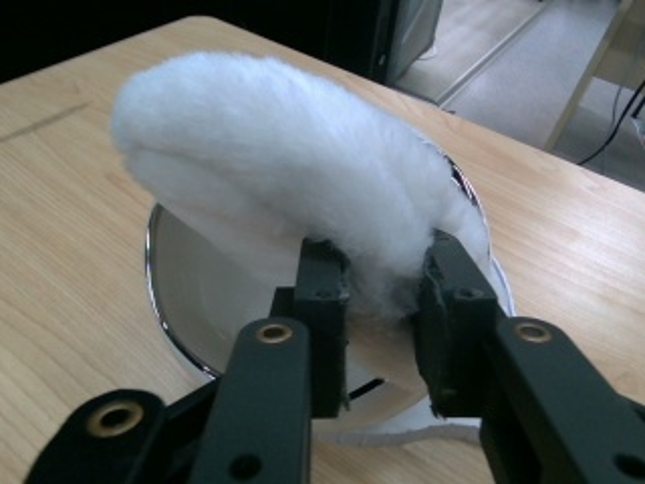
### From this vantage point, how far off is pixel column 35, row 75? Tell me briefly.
39.7 centimeters from the camera.

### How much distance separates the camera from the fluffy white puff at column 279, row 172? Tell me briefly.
Close to 8.9 centimeters.

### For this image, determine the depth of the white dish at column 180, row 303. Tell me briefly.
17.7 centimeters from the camera.

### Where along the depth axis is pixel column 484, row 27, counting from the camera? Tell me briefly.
Roughly 219.1 centimeters.

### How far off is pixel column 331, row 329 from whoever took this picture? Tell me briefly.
7.6 centimeters or so.

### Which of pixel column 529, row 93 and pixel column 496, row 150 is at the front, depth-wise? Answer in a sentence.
Pixel column 496, row 150 is nearer.

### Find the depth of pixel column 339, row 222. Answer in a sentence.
It's roughly 9.2 centimeters from the lens.

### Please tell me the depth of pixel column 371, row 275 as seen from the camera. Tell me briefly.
9.4 centimeters.

